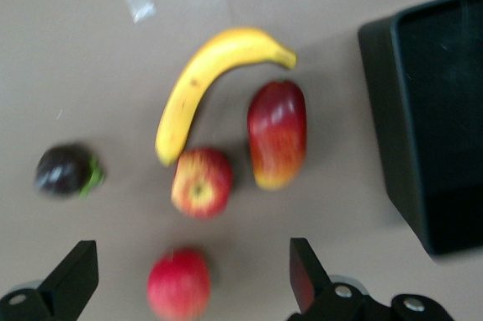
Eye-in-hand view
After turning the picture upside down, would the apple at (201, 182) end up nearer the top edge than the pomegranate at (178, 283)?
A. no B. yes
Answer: A.
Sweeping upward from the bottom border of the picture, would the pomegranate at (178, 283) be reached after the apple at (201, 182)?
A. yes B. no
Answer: B.
